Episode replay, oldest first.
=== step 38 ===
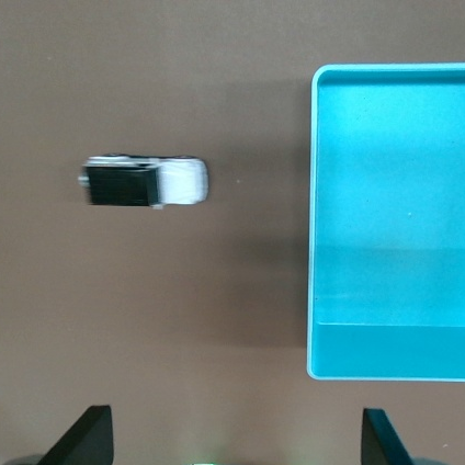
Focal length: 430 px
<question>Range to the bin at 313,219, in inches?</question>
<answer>~16.2in.</answer>
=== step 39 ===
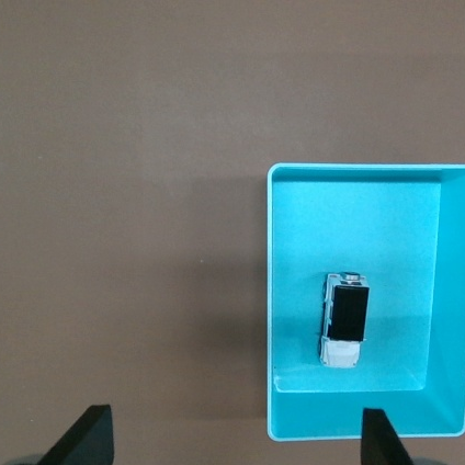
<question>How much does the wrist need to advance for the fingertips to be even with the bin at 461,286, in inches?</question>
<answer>~13.5in.</answer>
